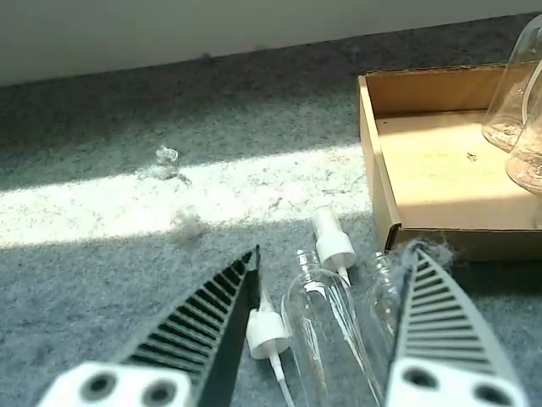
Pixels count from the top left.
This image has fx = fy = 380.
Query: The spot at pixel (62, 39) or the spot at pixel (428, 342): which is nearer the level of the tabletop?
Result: the spot at pixel (62, 39)
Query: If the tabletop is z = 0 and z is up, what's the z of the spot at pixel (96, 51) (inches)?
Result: 0.9 in
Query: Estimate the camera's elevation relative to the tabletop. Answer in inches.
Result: 8.7 in
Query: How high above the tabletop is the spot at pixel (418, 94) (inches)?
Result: 0.8 in
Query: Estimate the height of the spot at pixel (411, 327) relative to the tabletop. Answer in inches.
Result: 5.1 in
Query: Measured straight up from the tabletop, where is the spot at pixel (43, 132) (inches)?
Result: 0.0 in
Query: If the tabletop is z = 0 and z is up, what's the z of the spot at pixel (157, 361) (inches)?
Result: 5.3 in
